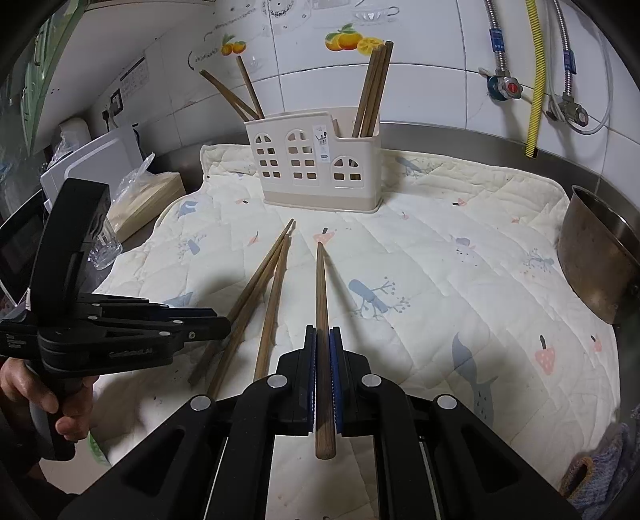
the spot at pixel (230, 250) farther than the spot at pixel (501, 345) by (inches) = 5.9
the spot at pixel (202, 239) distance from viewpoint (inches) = 13.2
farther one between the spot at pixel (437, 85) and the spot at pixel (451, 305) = spot at pixel (437, 85)
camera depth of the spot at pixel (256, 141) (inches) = 12.8
